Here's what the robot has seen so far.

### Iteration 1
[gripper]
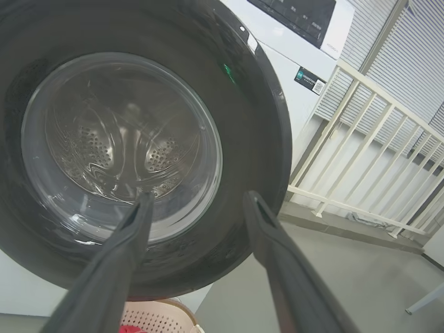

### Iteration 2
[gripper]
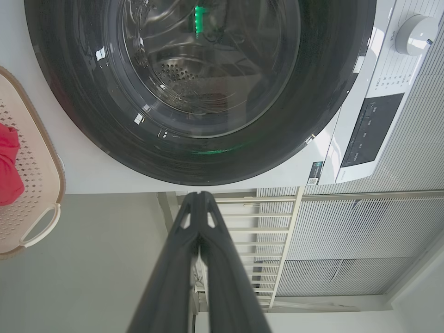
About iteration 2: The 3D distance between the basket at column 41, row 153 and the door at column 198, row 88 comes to 342 mm.
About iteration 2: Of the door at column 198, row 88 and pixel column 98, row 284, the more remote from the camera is pixel column 98, row 284.
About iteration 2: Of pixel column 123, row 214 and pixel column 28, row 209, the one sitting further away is pixel column 123, row 214.
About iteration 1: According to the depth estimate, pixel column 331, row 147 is 1554 mm from the camera.
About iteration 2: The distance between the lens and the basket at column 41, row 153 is 416 mm.
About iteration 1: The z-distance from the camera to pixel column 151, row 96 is 341 mm.
